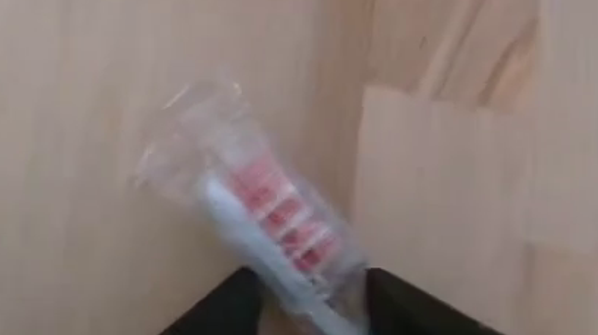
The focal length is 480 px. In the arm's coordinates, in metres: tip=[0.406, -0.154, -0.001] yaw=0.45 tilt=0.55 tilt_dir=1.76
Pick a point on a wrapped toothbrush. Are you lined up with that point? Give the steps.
Wrapped toothbrush: at (264, 224)
Where the gripper would land: (313, 293)
Offset right in the image ≈ -0.013 m
Offset up in the image ≈ 0.015 m
Image right, in the arm's axes = (cos(yaw), sin(yaw)) = (cos(0.45), sin(0.45)) = (0.900, 0.435)
Image up, in the arm's axes = (-sin(yaw), cos(yaw)) = (-0.435, 0.900)
Move = offset right × image right + offset up × image up = -0.013 × (0.900, 0.435) + 0.015 × (-0.435, 0.900) = (-0.018, 0.008) m
Target = tip + move = (0.406, -0.154) + (-0.018, 0.008) = (0.388, -0.146) m
Distance to move = √((-0.018)² + 0.008²) = 0.01970 m
Lined up (within 0.02 m)? 0.01970 < 0.02, so yes
